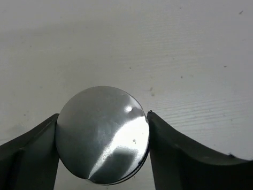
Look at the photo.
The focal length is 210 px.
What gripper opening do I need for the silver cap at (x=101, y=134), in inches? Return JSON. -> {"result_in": 2.1}
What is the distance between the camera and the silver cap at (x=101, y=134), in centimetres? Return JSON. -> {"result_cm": 11.9}
